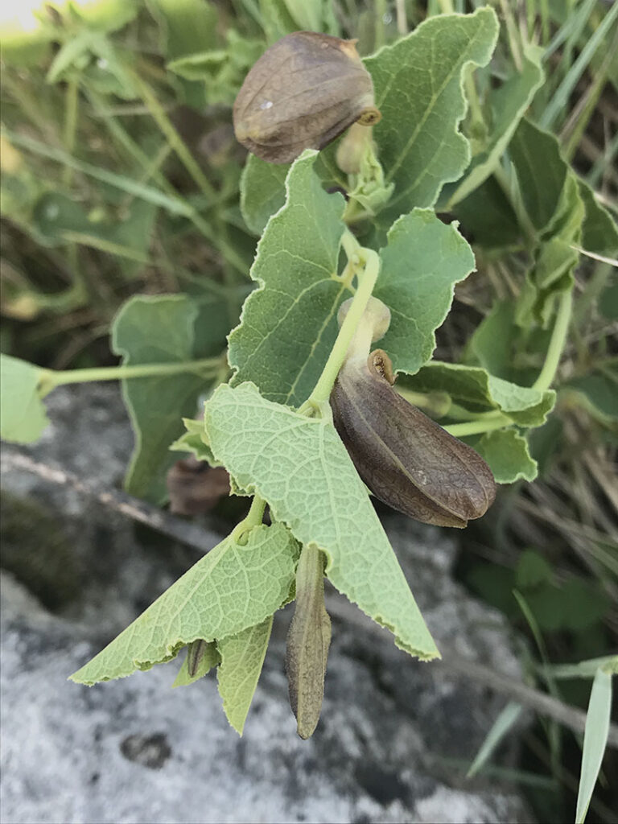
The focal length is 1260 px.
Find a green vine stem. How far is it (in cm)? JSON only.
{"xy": [125, 372], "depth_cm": 19.2}
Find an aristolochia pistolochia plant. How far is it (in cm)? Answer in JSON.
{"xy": [334, 369], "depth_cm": 14.2}
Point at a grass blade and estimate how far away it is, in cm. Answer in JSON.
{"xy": [495, 735], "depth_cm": 18.1}
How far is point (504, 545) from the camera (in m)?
0.24
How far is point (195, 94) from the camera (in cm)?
22.2
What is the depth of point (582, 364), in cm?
21.2
